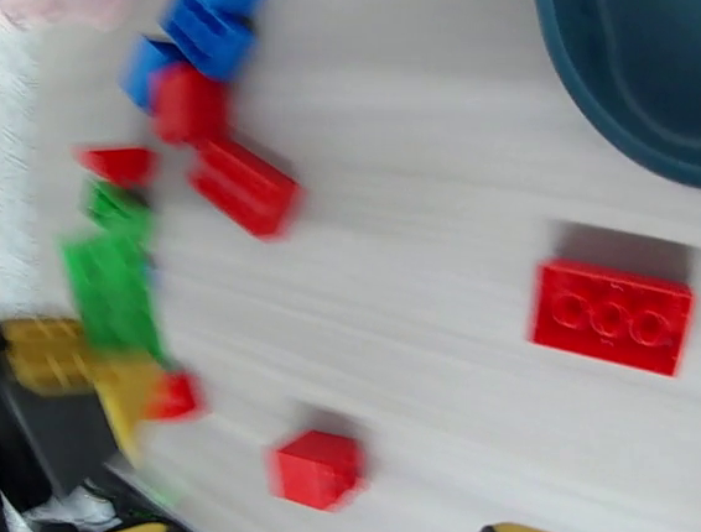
What is the depth value of point <554, 173>? Round it. 8 inches
Distance of point <92, 412> from camera < 3 inches? No
distance camera point <437, 434>
Round it. 10 inches
Point <609, 476> from point <78, 8>, distance? Round it. 17 inches
